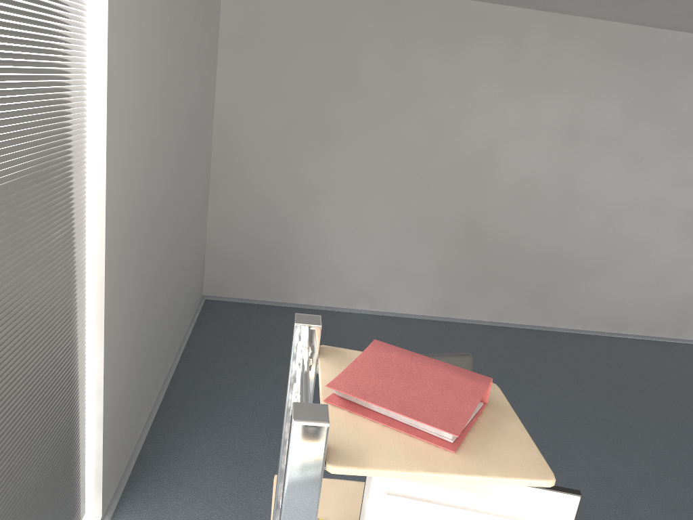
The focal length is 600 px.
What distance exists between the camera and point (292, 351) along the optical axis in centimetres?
160

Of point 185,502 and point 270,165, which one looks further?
point 270,165

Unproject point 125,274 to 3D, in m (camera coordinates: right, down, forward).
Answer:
(-1.06, 0.07, 2.87)

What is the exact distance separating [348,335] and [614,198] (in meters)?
2.93

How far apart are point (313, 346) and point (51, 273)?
1099 millimetres

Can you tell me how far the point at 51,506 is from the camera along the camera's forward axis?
7.76ft

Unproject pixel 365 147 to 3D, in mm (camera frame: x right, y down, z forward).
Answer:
(178, -1034, 5539)

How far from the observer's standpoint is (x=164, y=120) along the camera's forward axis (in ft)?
11.1

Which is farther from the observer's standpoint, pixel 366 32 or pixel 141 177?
pixel 366 32

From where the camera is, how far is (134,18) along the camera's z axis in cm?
259

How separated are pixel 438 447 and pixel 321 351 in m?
0.48

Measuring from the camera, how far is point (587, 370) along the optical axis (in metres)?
5.35

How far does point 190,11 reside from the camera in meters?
3.81

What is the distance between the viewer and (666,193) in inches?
231

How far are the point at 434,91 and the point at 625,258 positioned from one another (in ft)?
8.52

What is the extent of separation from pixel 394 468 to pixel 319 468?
0.15 metres

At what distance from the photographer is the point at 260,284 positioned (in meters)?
5.85

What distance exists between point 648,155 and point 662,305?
5.25 ft

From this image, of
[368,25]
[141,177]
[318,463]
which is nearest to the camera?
[318,463]

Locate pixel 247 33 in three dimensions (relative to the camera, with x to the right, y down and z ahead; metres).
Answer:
(-0.86, -1.95, 5.18)

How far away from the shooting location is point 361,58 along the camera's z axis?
17.4ft

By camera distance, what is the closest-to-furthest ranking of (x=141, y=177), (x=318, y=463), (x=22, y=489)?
(x=318, y=463) → (x=22, y=489) → (x=141, y=177)
